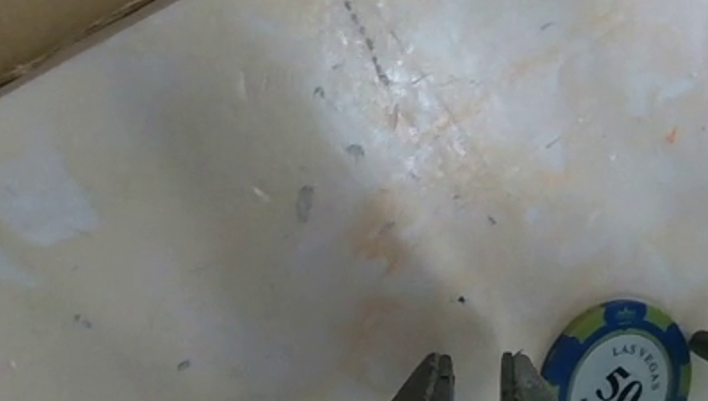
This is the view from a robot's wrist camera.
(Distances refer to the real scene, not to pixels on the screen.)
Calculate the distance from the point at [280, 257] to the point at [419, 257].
Straight line: 2.6 cm.

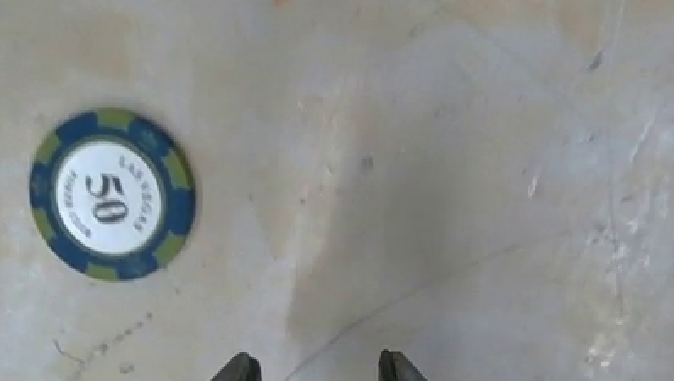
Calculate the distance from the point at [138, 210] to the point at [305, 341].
Straight line: 4.9 cm.

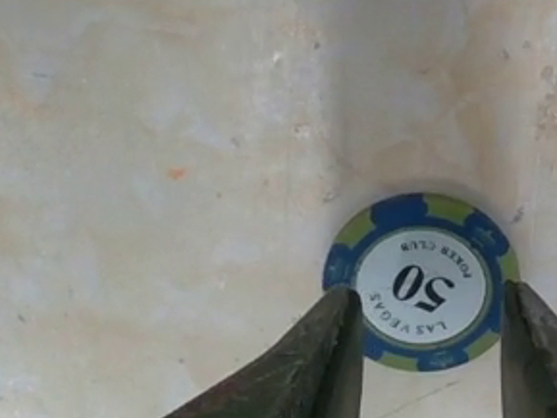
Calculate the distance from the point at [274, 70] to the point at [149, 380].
Straight line: 7.6 cm.

